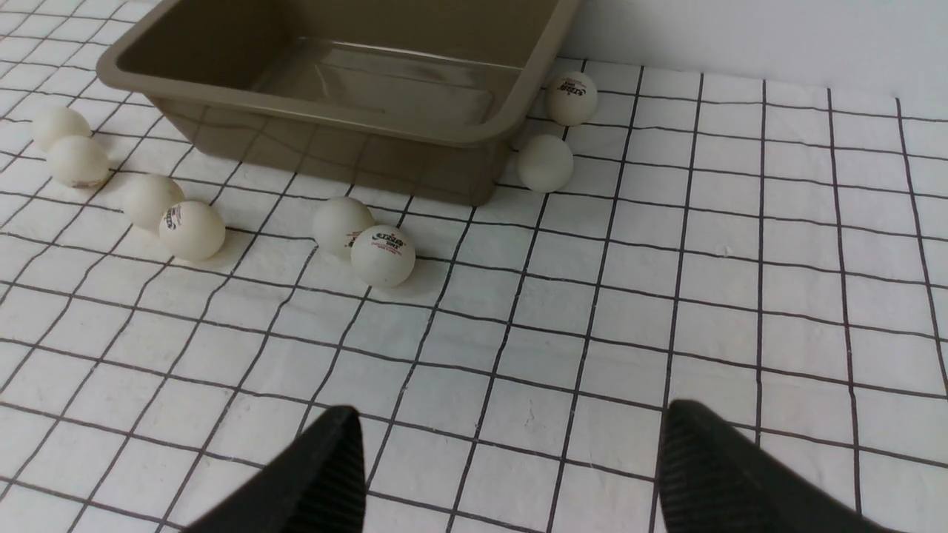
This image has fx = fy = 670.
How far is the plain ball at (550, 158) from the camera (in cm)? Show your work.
Real size: about 3.9 cm
Opposite edges: (524, 184), (565, 144)
Apparent size = sqrt((565 - 524)^2 + (184 - 144)^2) = 57 px
Distance = focal length * real size / apparent size = 670 * 3.9 / 57 = 45.8 cm
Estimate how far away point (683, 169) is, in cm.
48.5
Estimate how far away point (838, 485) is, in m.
0.337
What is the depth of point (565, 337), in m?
0.401
